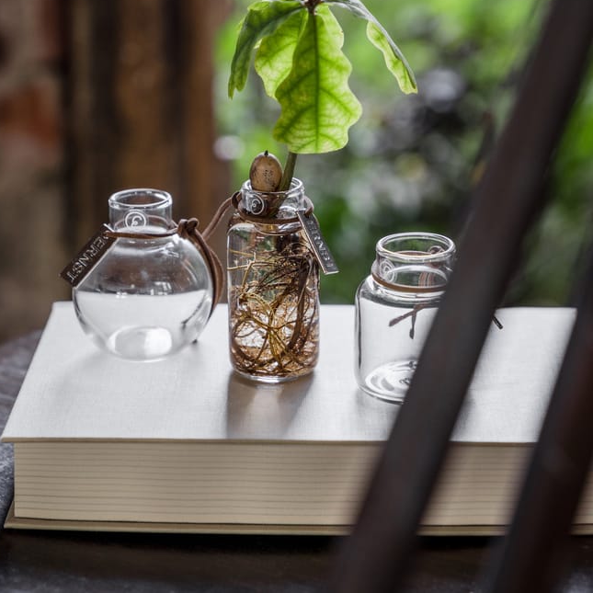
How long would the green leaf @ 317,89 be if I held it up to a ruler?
76 millimeters.
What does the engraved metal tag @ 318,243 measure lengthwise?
38 millimeters.
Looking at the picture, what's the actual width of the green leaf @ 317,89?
39 millimeters.
